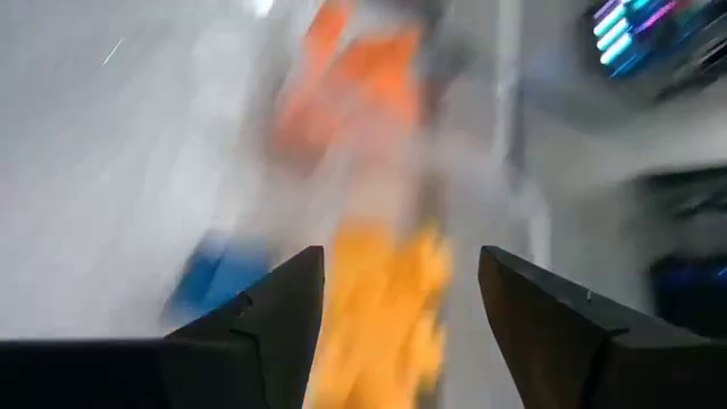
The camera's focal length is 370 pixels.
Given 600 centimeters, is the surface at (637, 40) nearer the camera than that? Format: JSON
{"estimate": true}
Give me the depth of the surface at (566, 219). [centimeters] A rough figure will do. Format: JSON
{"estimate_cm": 194}
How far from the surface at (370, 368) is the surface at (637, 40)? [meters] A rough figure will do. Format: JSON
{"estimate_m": 2.85}
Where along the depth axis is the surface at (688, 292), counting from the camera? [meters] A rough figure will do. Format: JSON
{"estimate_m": 2.07}
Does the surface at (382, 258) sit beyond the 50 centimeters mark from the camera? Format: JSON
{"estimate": false}
